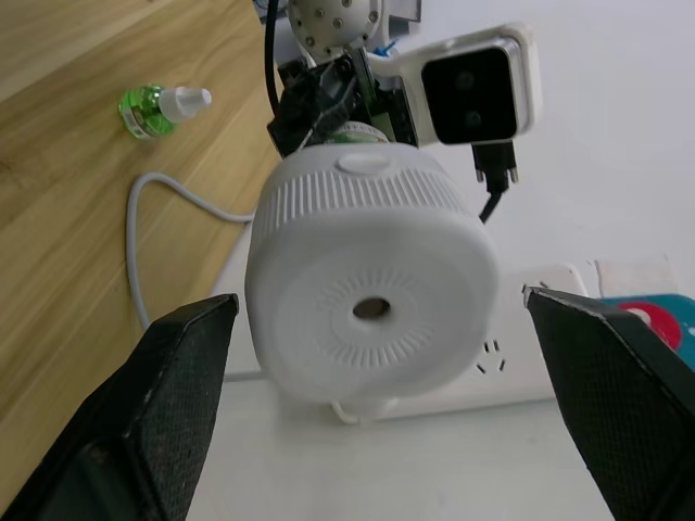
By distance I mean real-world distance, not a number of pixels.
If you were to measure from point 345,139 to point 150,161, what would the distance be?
28.8 centimetres

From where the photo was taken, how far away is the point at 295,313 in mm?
94

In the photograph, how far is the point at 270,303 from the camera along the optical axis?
3.60 inches

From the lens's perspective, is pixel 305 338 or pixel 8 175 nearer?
pixel 305 338

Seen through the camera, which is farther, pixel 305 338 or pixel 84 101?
pixel 84 101

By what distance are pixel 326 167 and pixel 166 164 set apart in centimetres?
35.7

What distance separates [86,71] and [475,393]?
0.38 meters

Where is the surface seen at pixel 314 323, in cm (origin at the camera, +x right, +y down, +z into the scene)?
(-0.8, 1.4, 9.6)

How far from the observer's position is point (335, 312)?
9.5cm

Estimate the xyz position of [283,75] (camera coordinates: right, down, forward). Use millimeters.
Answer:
(-31, -89, 201)

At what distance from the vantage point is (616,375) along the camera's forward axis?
0.07 metres

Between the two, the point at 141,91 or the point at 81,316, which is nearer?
the point at 81,316

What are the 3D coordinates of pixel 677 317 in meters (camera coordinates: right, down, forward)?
(0.217, 0.037, 0.275)

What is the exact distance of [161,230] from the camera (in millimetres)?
390

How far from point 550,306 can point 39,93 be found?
35.4 cm

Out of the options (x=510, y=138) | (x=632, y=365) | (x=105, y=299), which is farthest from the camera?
(x=105, y=299)

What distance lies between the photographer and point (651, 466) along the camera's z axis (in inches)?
2.47

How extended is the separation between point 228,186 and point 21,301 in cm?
27.3

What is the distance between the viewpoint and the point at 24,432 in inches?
10.20

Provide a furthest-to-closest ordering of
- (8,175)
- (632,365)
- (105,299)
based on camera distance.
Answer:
(105,299) > (8,175) > (632,365)

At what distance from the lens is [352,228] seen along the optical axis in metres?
0.08

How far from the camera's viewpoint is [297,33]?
0.26 meters

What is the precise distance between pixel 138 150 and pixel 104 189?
5.6 centimetres
